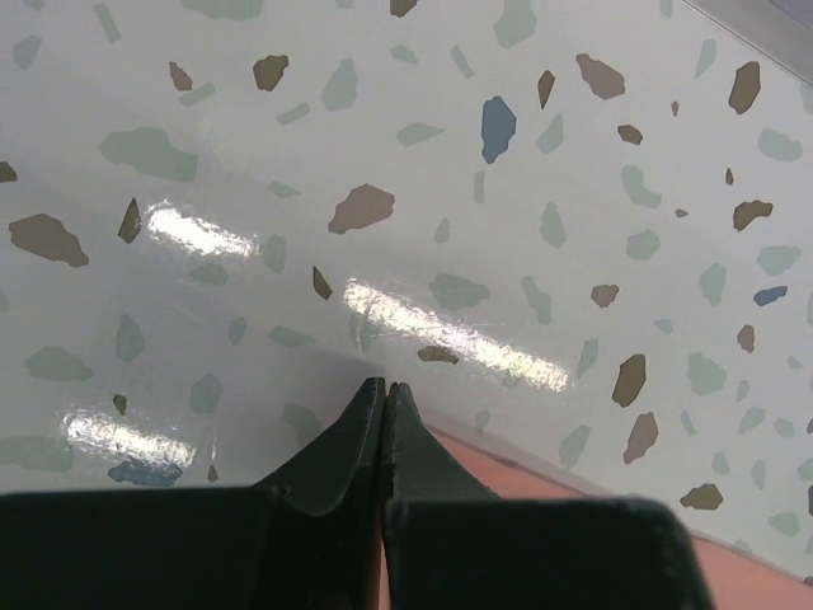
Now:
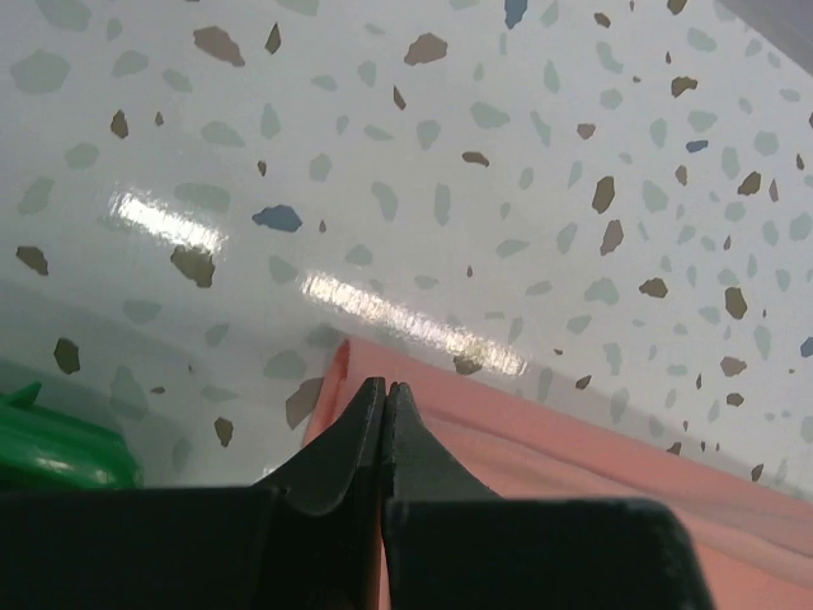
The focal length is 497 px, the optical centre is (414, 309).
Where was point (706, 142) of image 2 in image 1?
[785, 289]
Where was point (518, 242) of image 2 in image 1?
[502, 461]
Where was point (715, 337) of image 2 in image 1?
[794, 554]
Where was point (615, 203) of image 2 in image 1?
[647, 391]
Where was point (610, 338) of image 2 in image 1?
hidden
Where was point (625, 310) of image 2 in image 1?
hidden
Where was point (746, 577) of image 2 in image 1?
out of view
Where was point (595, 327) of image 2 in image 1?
hidden
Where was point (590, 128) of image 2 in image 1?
[610, 291]
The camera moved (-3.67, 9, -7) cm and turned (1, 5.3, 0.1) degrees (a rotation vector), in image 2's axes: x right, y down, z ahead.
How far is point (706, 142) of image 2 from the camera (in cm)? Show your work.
Match in image 1: (785, 289)
Lens distortion: small
Without the rotation = (785, 289) rotated by (-1, -5.3, -0.1) degrees = (718, 298)
Disparity in y = 298 - 142 = 156 px
Pixels from centre = 298 - 309 = -11 px
Depth = (focal length * move down - pixels from centre * move ahead) / disparity = (497 * 9 - (-11) * (-7)) / 156 = (4473 - 77) / 156 = 4396 / 156 = 28.2 cm
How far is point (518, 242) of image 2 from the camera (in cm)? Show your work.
Match in image 1: (502, 461)
Lens distortion: small
Without the rotation = (502, 461) rotated by (-1, -5.3, -0.1) degrees = (456, 469)
Disparity in y = 469 - 242 = 227 px
Pixels from centre = 469 - 309 = 160 px
Depth = (focal length * move down - pixels from centre * move ahead) / disparity = (497 * 9 - 160 * (-7)) / 227 = (4473 - (-1120)) / 227 = 5593 / 227 = 24.6 cm
